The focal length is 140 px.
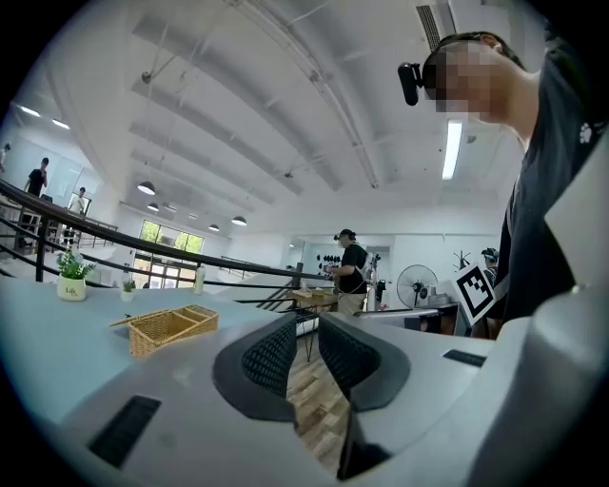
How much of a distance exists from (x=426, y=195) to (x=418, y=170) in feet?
2.05

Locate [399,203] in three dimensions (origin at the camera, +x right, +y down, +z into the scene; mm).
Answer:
(2213, -932, 3090)

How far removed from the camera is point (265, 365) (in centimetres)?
6.7

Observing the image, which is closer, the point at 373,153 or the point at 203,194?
the point at 373,153

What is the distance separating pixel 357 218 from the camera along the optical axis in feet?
11.88

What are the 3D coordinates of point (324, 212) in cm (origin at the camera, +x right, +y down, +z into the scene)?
(48.8, -87.0, 425.3)

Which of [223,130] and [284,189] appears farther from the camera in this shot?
[284,189]

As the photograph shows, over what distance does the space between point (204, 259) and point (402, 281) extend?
3205 mm

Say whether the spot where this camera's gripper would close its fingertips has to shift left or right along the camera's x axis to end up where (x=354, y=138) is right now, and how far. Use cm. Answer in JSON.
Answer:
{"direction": "right", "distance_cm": 83.5}

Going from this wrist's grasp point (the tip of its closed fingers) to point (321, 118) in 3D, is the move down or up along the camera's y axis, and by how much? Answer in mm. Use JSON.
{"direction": "up", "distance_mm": 2320}

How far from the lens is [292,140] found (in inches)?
103.85

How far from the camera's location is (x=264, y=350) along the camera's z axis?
2.73 inches

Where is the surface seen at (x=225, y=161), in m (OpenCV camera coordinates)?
(-2.414, -2.378, 3.600)

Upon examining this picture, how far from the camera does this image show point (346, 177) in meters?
3.65

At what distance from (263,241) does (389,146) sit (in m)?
4.96

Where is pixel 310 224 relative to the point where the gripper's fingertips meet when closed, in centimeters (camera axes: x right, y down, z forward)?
(8.3, -56.3, 428.1)

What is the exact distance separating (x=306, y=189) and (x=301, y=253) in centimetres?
262.9

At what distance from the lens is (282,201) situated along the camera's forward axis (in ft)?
17.79

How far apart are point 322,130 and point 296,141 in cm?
59.3

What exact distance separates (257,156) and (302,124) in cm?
168.3

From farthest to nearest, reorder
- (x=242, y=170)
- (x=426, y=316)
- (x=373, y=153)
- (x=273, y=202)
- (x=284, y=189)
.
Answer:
1. (x=273, y=202)
2. (x=284, y=189)
3. (x=242, y=170)
4. (x=373, y=153)
5. (x=426, y=316)

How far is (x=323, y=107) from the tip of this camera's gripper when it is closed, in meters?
2.99

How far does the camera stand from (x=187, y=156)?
3.12 meters

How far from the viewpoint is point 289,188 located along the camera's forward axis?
14.711ft

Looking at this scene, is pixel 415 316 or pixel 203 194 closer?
pixel 415 316

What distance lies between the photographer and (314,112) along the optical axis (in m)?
2.07

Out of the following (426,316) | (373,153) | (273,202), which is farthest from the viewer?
(273,202)
